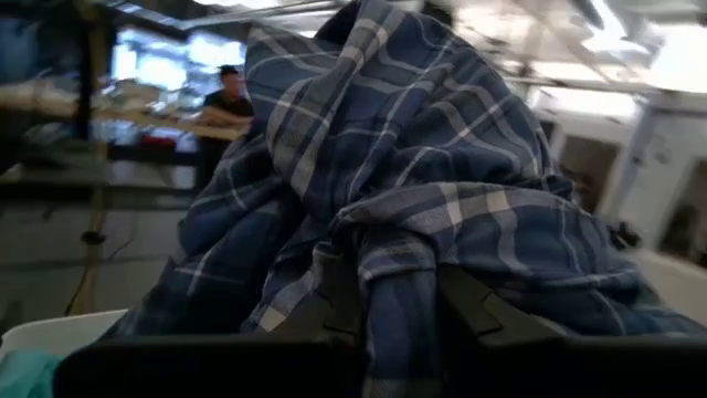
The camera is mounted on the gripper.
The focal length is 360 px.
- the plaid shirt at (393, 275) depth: 3.1 inches
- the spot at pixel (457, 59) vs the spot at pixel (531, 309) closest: The spot at pixel (531, 309)
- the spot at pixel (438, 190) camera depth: 3.7 inches
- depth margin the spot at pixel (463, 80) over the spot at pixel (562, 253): 0.9 inches
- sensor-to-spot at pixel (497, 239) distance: 3.7 inches
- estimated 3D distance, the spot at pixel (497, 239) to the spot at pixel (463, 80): 2.2 inches
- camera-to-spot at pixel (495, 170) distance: 4.2 inches
